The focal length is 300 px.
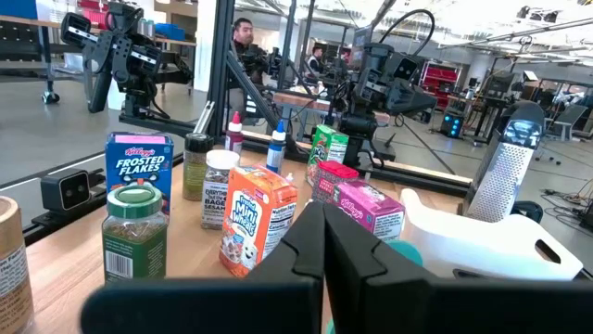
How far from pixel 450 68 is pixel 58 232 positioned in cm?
579.7

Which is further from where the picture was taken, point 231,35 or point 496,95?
point 496,95

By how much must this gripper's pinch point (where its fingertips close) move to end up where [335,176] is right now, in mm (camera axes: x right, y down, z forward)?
(59, -1, 402)

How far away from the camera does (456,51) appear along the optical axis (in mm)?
5021

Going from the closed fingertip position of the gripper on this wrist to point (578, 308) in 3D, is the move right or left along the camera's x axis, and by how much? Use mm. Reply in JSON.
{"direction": "right", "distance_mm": 22}

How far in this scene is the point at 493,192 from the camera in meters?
0.532

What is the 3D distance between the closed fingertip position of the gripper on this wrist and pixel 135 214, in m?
0.208

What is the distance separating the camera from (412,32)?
398.6 cm

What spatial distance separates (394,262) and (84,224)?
0.441 metres

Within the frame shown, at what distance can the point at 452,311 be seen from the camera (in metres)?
0.035

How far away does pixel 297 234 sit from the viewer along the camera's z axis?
79mm

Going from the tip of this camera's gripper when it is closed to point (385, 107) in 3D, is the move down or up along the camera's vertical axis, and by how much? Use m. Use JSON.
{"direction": "up", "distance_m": 0.127}

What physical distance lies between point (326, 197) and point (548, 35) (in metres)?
5.991

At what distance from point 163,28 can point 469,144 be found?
5.204 metres

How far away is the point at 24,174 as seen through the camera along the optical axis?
2152mm

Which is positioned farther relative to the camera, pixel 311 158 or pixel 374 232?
pixel 311 158

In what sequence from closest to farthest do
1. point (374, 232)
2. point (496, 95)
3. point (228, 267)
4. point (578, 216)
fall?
point (374, 232)
point (228, 267)
point (578, 216)
point (496, 95)

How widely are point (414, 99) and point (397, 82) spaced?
0.049 m

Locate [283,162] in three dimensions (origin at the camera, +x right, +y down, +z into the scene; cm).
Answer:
(-2.7, -0.8, 75.1)

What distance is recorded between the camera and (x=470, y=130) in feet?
17.524

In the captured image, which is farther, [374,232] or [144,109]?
[144,109]

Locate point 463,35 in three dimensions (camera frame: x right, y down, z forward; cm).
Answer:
(274.4, -211.2, 484.1)

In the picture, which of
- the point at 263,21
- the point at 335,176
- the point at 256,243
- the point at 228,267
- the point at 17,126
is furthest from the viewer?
the point at 263,21

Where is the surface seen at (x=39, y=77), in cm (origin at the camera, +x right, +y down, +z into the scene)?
(-304.4, -105.5, 355.7)

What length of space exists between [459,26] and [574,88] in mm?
2299

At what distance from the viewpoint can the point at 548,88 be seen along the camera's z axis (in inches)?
197.19

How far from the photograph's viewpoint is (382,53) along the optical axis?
0.585 meters
